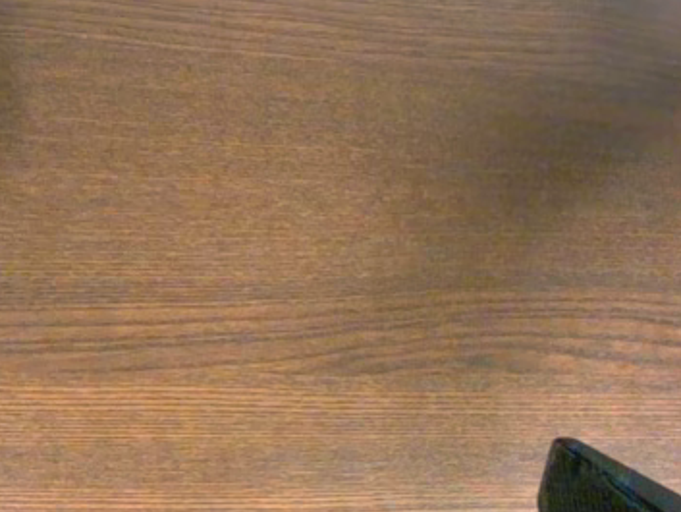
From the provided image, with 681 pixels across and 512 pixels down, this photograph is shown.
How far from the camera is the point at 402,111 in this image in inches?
13.96

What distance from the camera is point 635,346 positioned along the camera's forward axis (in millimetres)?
353

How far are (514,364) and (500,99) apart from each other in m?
0.150

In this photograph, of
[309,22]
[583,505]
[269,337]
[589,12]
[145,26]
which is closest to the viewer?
[583,505]

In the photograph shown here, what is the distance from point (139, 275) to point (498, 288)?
7.24 inches

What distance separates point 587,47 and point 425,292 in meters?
0.191

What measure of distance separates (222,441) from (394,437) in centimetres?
8.2

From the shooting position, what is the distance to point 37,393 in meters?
0.265

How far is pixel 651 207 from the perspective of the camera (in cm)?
38.0

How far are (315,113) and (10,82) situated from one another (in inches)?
6.30

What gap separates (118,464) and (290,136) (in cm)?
18.4

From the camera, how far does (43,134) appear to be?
29.6 centimetres

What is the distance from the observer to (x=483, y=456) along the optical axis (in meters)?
0.315

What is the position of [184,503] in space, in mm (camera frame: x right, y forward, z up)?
(-69, 271, -110)

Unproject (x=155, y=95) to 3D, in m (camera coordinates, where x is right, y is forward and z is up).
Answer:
(-0.097, 0.318, 0.084)

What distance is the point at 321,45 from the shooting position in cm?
35.3

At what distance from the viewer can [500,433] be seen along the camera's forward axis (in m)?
0.320

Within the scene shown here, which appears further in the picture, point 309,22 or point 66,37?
point 309,22

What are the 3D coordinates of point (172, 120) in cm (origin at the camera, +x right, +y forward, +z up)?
(-8.7, 31.7, 7.0)

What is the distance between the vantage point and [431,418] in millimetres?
313

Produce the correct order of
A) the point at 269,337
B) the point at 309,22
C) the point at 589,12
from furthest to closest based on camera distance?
1. the point at 589,12
2. the point at 309,22
3. the point at 269,337

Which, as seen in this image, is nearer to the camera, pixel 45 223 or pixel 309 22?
pixel 45 223

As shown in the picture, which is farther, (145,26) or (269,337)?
(145,26)
